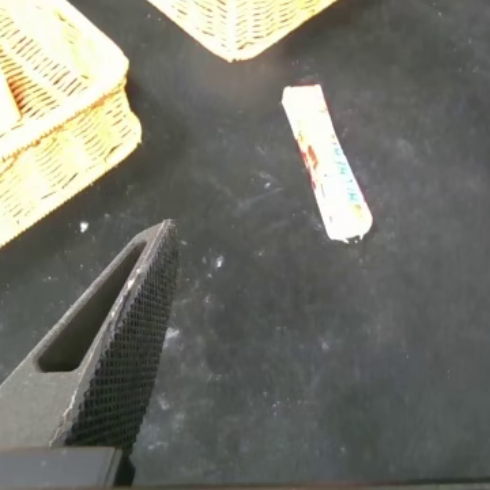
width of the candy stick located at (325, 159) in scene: 29 millimeters.
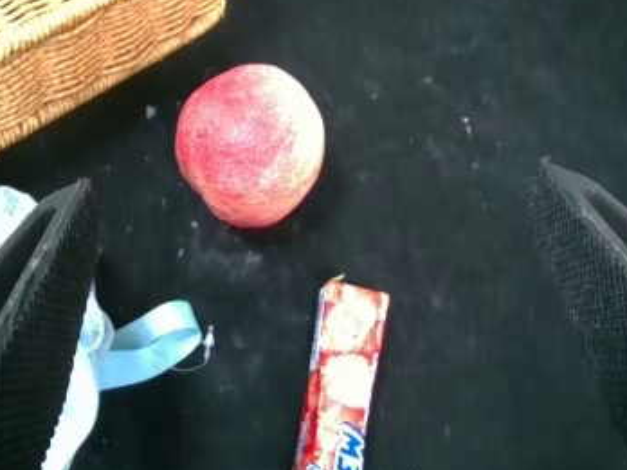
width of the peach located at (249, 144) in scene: 64 millimeters.
